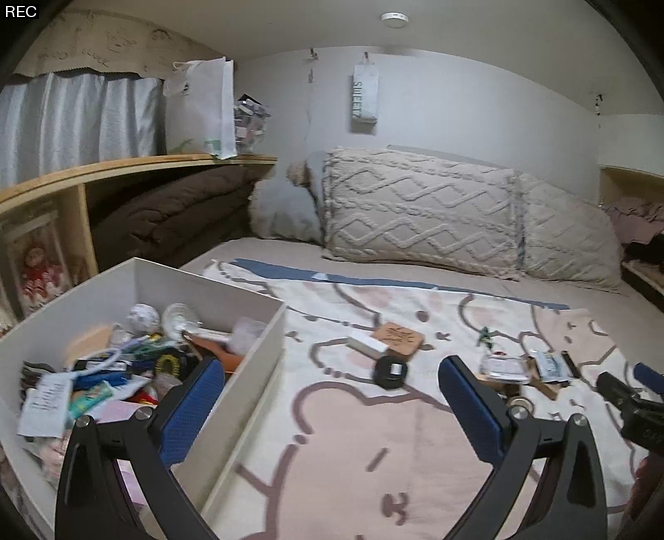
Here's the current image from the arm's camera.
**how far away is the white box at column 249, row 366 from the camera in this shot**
Roughly 189 mm.

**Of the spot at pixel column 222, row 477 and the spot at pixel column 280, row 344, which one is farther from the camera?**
The spot at pixel column 280, row 344.

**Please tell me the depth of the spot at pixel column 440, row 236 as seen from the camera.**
Roughly 718 mm.

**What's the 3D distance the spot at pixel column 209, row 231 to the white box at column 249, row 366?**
Roughly 633 mm.

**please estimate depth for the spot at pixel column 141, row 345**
Roughly 262 mm.

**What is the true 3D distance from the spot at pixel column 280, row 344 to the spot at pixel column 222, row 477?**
Roughly 160 mm.

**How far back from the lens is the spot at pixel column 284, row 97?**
Roughly 1041 mm.

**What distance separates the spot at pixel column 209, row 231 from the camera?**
Roughly 701 mm.

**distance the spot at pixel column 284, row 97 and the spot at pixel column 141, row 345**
Roughly 1302 mm.

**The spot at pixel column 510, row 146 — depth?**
Roughly 895 mm.

